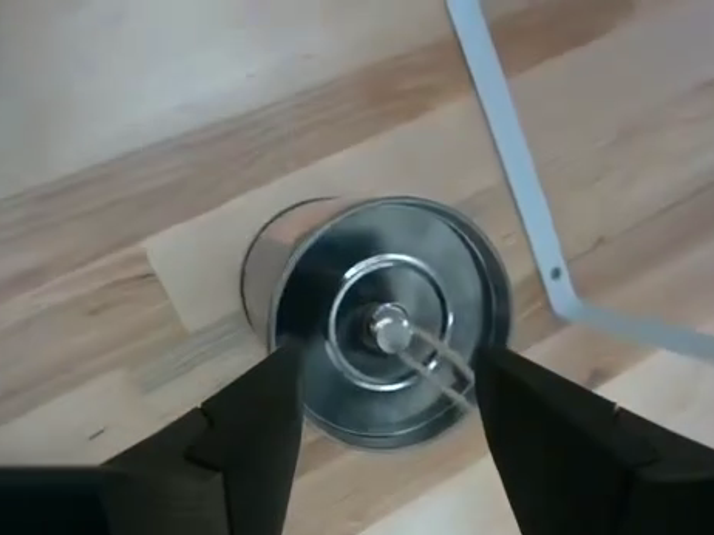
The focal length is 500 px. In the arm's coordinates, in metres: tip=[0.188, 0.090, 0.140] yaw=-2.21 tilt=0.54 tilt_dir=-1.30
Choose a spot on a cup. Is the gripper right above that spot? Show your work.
Cup: pixel (382, 316)
Spot straight below the gripper: (340, 358)
Offset right in the image ≈ 0.010 m
Offset up in the image ≈ 0.013 m
Image right, in the arm's axes = (cos(yaw), sin(yaw)) = (cos(-2.21), sin(-2.21)) = (-0.597, -0.803)
Image up, in the arm's axes = (-sin(yaw), cos(yaw)) = (0.803, -0.597)
Move = offset right · image right + offset up · image up = 0.010 · (-0.597, -0.803) + 0.013 · (0.803, -0.597) = (0.004, -0.016) m
Target = tip + move = (0.188, 0.090) + (0.004, -0.016) = (0.192, 0.074) m
Distance to move = √(0.004² + (-0.016)²) = 0.016 m
Lined up (within 0.02 m)? 0.016 < 0.02, so yes
